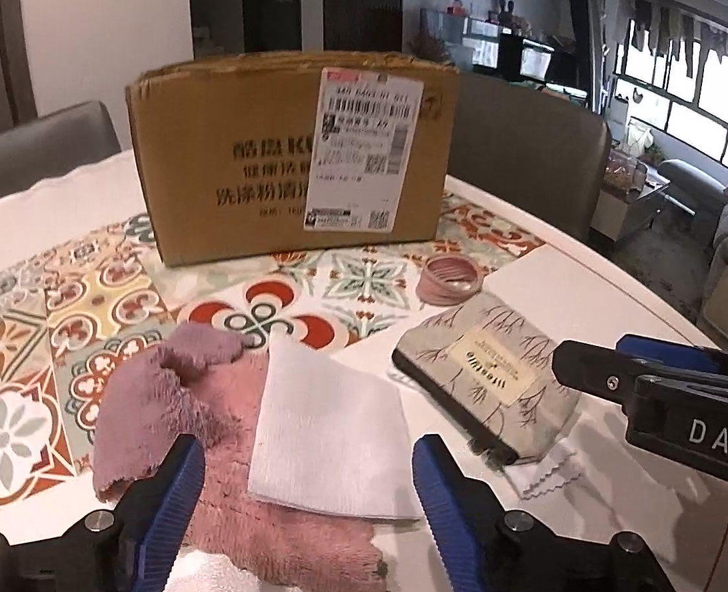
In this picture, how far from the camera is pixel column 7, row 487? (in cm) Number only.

13.7

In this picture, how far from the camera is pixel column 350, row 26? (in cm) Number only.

230.1

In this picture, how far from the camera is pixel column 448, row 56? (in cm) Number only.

282.6

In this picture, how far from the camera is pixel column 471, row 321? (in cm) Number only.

23.5

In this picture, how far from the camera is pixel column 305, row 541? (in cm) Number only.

13.9

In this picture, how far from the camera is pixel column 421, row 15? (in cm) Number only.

254.8

